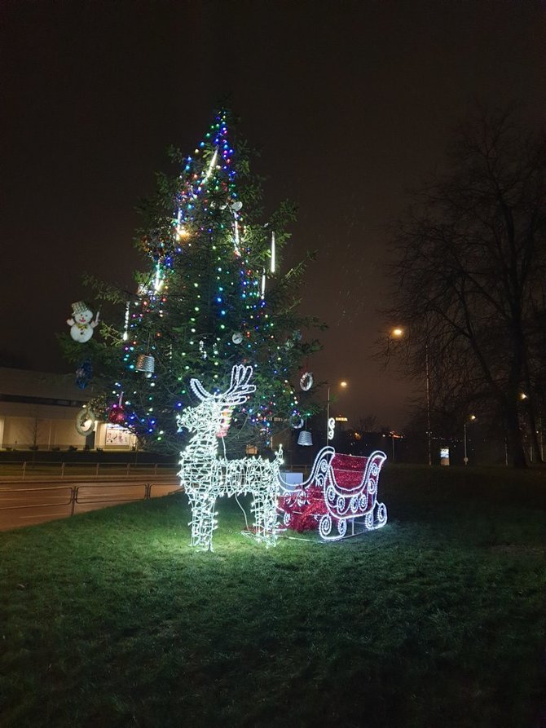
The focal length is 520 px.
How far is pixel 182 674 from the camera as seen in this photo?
4.18 metres

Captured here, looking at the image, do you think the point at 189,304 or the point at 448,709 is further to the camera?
the point at 189,304

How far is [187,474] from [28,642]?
3.76 meters

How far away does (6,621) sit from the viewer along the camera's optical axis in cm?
524

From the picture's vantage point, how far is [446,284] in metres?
18.3

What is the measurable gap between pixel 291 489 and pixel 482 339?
10.4 m

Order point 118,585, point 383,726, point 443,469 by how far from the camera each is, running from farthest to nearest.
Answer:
point 443,469 > point 118,585 > point 383,726

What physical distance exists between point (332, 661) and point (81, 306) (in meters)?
7.64

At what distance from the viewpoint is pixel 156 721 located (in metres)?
3.65

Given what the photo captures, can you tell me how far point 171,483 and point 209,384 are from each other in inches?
592

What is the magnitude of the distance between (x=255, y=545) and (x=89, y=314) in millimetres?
5206

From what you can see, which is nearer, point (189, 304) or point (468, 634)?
point (468, 634)

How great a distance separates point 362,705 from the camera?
11.8ft

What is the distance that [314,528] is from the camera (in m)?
10.3

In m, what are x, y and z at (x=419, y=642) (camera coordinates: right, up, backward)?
(1.27, -2.42, -4.48)

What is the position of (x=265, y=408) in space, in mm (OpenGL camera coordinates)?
(-171, -988, -11359)

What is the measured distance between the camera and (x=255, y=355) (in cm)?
1077

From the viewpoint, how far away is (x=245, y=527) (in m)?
10.8

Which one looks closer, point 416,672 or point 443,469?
point 416,672

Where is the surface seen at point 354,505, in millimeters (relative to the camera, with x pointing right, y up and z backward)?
(1629, -2804, -10250)

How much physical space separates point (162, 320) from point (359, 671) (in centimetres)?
849

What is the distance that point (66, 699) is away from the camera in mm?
3979

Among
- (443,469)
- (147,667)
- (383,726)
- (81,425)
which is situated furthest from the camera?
(443,469)
